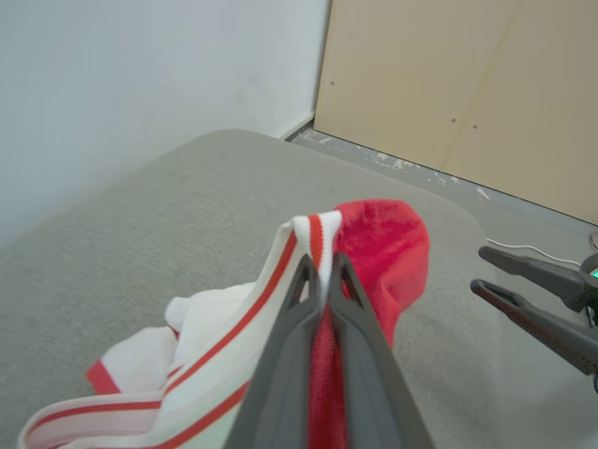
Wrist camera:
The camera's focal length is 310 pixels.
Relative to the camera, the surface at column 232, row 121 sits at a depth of 82.3 cm.
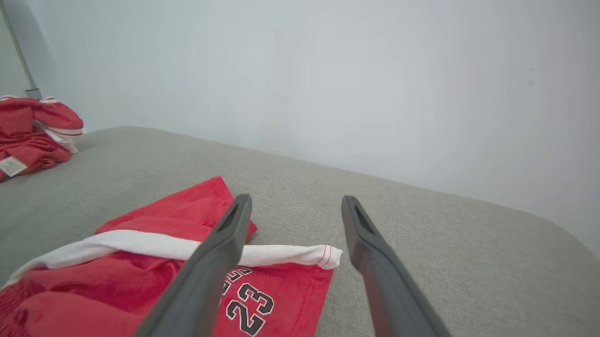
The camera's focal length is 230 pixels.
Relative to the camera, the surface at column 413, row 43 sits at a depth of 48.0 cm.
